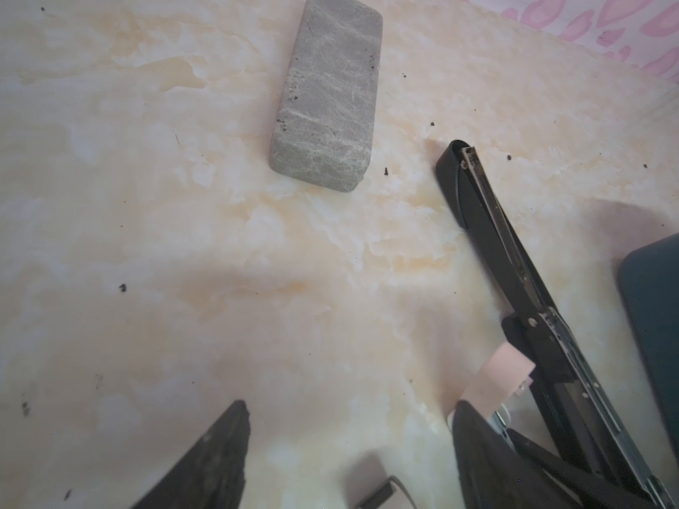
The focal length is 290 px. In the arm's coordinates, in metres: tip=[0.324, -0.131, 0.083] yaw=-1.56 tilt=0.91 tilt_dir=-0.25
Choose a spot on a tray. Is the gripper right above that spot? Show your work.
Tray: at (657, 286)
Spot straight below the gripper: (303, 404)
Offset right in the image: about 0.296 m
Offset up in the image: about 0.080 m
Image right, in the arm's axes = (cos(yaw), sin(yaw)) = (cos(-1.56), sin(-1.56)) = (0.011, -1.000)
Image up, in the arm's axes = (-sin(yaw), cos(yaw)) = (1.000, 0.011)
Move = offset right * image right + offset up * image up = 0.296 * (0.011, -1.000) + 0.080 * (1.000, 0.011) = (0.083, -0.295) m
Goal = tip + move = (0.324, -0.131) + (0.083, -0.295) = (0.407, -0.426) m
Length of the move = sqrt(0.083^2 + (-0.295)^2) = 0.306 m
Lined up (within 0.02 m)? 0.306 >= 0.02, so no
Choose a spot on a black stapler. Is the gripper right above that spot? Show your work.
Black stapler: at (502, 246)
Spot straight below the gripper: (303, 404)
Offset right in the image: about 0.138 m
Offset up in the image: about 0.097 m
Image right, in the arm's axes = (cos(yaw), sin(yaw)) = (cos(-1.56), sin(-1.56)) = (0.011, -1.000)
Image up, in the arm's axes = (-sin(yaw), cos(yaw)) = (1.000, 0.011)
Move = offset right * image right + offset up * image up = 0.138 * (0.011, -1.000) + 0.097 * (1.000, 0.011) = (0.099, -0.137) m
Goal = tip + move = (0.324, -0.131) + (0.099, -0.137) = (0.423, -0.268) m
Length of the move = sqrt(0.099^2 + (-0.137)^2) = 0.169 m
Lined up (within 0.02 m)? 0.169 >= 0.02, so no
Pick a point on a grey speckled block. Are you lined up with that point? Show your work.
Grey speckled block: at (327, 102)
Spot straight below the gripper: (303, 404)
Offset right in the image: about 0.000 m
Offset up in the image: about 0.174 m
Image right, in the arm's axes = (cos(yaw), sin(yaw)) = (cos(-1.56), sin(-1.56)) = (0.011, -1.000)
Image up, in the arm's axes = (-sin(yaw), cos(yaw)) = (1.000, 0.011)
Move = offset right * image right + offset up * image up = 0.000 * (0.011, -1.000) + 0.174 * (1.000, 0.011) = (0.174, 0.002) m
Goal = tip + move = (0.324, -0.131) + (0.174, 0.002) = (0.498, -0.129) m
Length of the move = sqrt(0.174^2 + 0.002^2) = 0.174 m
Lined up (within 0.02 m)? 0.174 >= 0.02, so no
